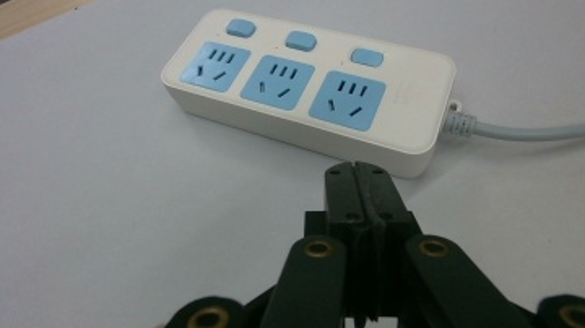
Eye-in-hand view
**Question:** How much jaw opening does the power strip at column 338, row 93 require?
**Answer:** I'd put it at 7.4 centimetres.

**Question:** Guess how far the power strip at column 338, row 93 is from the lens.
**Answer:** 19.6 centimetres or so.

